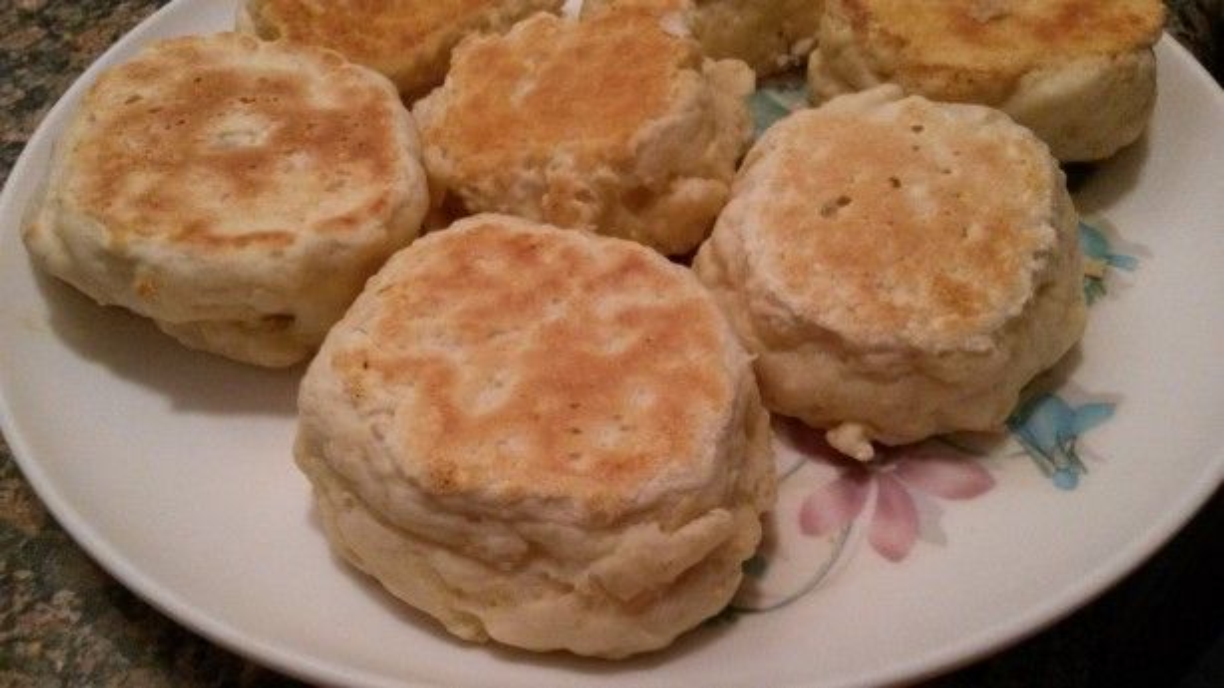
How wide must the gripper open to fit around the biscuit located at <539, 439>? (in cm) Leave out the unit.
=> 7.3
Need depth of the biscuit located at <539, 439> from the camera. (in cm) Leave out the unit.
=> 29.3
